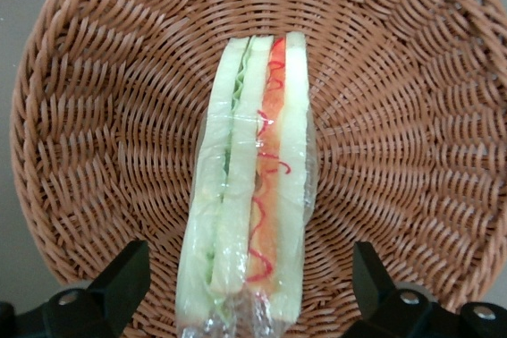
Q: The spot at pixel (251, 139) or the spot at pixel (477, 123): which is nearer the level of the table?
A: The spot at pixel (477, 123).
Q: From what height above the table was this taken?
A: 24.2 cm.
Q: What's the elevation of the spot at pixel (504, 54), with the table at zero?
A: 5.9 cm.
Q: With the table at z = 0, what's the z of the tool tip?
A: 9.2 cm.
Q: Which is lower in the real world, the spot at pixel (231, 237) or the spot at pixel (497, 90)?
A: The spot at pixel (497, 90).
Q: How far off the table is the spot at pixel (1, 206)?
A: 0.0 cm.
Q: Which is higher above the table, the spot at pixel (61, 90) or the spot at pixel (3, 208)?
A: The spot at pixel (61, 90).
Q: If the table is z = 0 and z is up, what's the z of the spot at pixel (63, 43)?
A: 5.0 cm.
